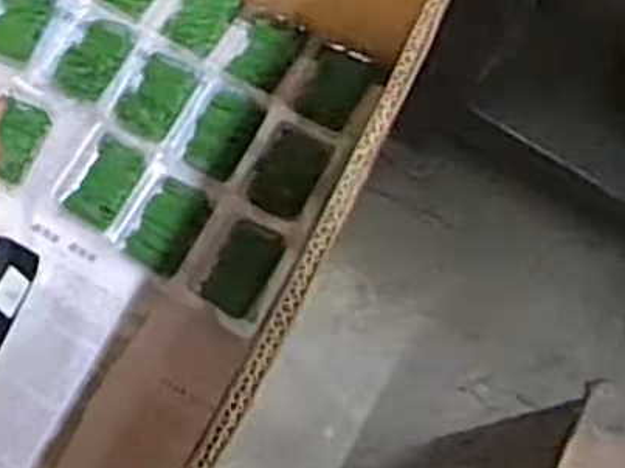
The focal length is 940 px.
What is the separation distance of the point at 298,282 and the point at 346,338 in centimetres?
76.6

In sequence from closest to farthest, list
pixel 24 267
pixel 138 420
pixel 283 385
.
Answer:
pixel 24 267 → pixel 138 420 → pixel 283 385

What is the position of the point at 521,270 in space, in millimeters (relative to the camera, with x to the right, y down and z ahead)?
(250, 43, 1195)

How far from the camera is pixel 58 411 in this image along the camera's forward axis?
0.62 meters

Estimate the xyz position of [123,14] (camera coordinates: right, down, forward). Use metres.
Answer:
(-0.145, -0.169, 0.707)

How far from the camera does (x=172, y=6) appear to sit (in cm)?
73.3

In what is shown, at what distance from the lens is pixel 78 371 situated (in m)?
0.63

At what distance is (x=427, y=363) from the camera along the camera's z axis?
1.17m

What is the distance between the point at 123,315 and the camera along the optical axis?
0.65 meters

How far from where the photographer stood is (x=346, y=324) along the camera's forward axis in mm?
1146

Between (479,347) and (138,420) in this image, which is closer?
(138,420)

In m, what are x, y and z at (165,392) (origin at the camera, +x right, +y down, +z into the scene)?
(-0.099, 0.107, 0.629)

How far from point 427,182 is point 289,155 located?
51.8 centimetres

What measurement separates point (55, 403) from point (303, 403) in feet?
1.73

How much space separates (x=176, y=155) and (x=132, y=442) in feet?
0.68

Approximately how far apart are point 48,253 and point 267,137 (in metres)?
0.18

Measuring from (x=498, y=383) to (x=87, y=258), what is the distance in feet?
2.19

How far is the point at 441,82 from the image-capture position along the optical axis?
1.17m

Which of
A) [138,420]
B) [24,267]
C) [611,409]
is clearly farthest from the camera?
[611,409]

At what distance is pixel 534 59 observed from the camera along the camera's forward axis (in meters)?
1.33

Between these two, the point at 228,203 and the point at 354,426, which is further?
the point at 354,426

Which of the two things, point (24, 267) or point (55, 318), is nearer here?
point (24, 267)

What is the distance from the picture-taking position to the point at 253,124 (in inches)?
27.16
